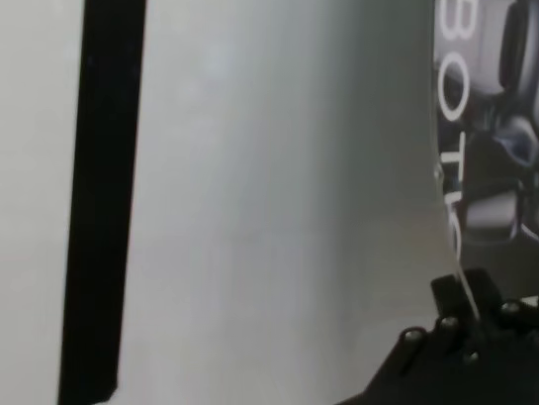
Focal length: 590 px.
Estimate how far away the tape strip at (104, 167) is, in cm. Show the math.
Real size ≈ 1.6 cm
Edges: (75, 165), (134, 169)
Apparent size = √((134 - 75)² + (169 - 165)²) = 59 px
Depth = focal length · real size / apparent size = 590 · 1.6 / 59 = 16.0 cm
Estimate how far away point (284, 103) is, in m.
0.198
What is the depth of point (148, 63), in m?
0.165
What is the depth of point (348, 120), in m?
0.217
